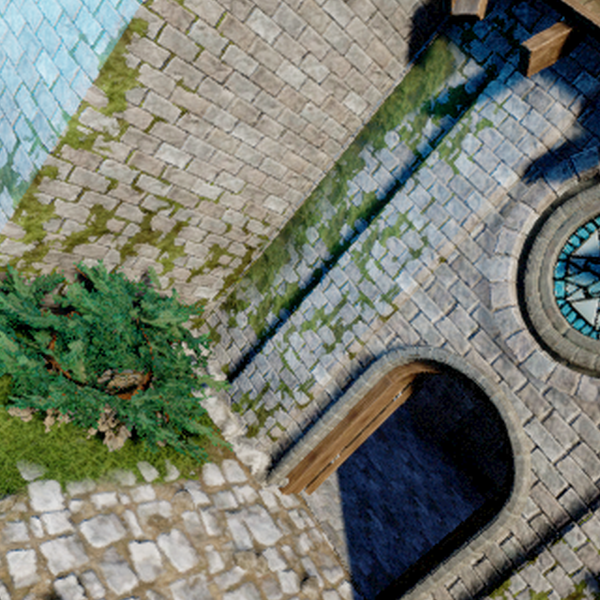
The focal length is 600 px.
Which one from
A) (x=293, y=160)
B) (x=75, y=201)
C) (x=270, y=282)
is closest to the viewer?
(x=75, y=201)

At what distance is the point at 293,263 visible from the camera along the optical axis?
25.6ft

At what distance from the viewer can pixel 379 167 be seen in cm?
723

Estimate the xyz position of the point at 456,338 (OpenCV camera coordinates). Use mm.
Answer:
(1664, 420, 6157)

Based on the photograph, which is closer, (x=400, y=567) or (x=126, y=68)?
(x=126, y=68)

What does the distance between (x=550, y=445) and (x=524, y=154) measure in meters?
2.89

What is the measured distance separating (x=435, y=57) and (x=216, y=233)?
128 inches

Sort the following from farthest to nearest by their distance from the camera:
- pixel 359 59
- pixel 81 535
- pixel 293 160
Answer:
pixel 293 160
pixel 359 59
pixel 81 535

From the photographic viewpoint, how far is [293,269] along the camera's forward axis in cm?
778

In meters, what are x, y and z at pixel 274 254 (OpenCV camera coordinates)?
(-0.29, -0.56, 8.01)

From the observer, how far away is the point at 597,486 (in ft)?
16.6

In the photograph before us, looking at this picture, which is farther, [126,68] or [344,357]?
[344,357]

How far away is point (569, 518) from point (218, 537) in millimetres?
3530

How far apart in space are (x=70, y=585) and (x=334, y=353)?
136 inches

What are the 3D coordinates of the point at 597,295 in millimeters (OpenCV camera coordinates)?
(2923, -39, 5598)

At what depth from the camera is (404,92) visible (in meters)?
7.20

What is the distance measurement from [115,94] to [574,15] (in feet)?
13.8

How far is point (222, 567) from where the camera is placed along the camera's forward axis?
594 cm

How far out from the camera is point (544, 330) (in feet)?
18.7

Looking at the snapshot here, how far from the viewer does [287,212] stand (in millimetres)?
7900

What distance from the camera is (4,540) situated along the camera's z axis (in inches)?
200

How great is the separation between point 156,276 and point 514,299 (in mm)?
3967
